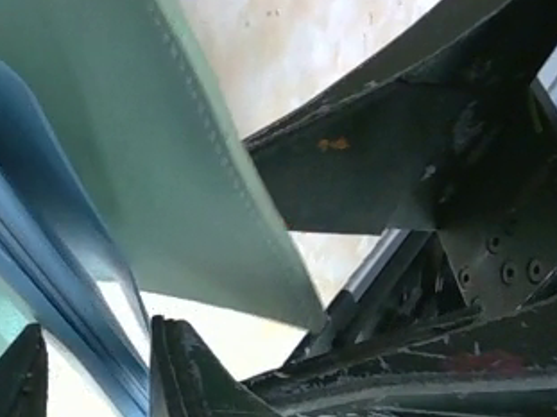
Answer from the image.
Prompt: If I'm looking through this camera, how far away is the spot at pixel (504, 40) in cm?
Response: 18.6

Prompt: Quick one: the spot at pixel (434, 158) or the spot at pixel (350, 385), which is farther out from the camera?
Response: spot at pixel (434, 158)

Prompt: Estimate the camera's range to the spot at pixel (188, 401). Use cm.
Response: 11.0

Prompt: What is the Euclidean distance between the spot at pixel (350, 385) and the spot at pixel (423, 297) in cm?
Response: 26.8

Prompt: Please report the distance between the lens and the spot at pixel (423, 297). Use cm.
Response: 41.1

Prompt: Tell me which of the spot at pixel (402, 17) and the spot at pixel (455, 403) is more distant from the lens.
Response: spot at pixel (402, 17)

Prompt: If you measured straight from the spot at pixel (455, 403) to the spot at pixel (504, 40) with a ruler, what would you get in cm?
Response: 8.1

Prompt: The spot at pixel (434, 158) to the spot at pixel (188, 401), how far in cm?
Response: 11.8

